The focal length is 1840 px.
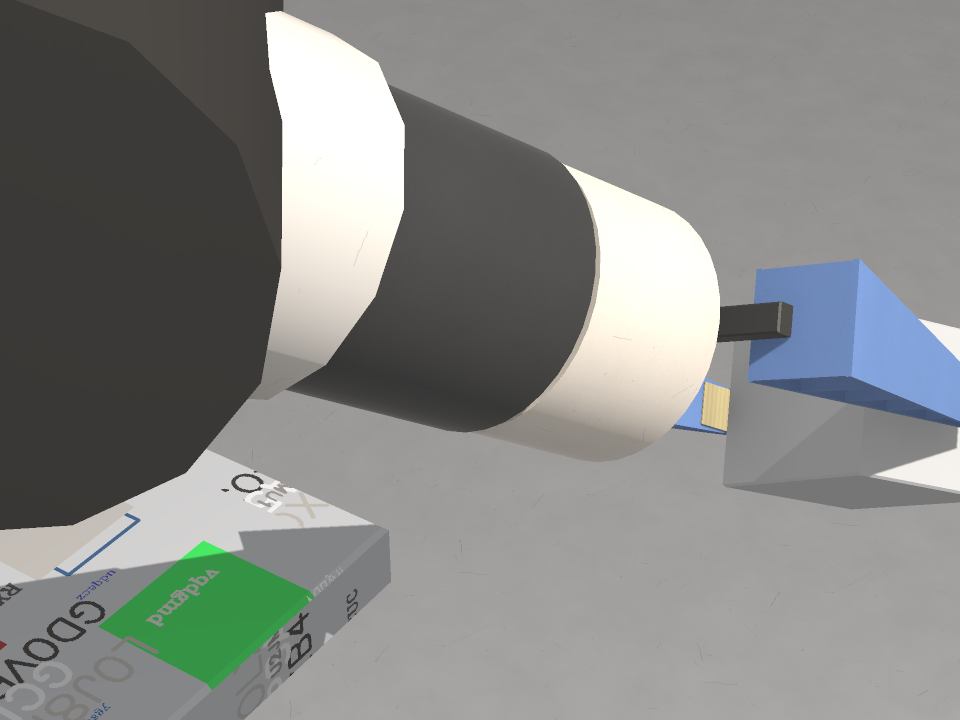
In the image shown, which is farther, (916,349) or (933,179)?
(933,179)

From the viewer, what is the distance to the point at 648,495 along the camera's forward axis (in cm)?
196.2

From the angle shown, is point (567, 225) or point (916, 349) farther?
point (916, 349)

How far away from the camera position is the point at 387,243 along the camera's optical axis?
37.9 cm

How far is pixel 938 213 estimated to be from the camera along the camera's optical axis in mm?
2446

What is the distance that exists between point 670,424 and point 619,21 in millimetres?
2546

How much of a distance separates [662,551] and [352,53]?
5.038ft

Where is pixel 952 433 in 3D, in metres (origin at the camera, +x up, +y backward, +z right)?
(-0.022, -0.552, 0.141)

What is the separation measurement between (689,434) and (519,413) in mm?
1624

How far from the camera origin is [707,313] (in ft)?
1.523

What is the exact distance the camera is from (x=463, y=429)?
1.464ft

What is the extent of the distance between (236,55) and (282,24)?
1.99 inches

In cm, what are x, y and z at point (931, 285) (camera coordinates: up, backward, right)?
(9.3, -230.0, 56.3)

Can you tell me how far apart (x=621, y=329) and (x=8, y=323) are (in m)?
0.170

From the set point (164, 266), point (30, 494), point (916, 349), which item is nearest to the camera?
point (164, 266)

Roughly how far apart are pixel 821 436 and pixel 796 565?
1347 millimetres

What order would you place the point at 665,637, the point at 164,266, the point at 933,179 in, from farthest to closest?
the point at 933,179 → the point at 665,637 → the point at 164,266

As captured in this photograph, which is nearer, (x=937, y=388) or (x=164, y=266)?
(x=164, y=266)

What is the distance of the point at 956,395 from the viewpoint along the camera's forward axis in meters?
0.523

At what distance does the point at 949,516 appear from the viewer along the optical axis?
1931mm

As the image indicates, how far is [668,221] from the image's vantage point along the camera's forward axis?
18.49 inches

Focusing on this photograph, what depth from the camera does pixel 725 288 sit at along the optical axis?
229.6cm

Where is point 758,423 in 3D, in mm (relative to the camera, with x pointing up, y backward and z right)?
(-20, -581, 88)
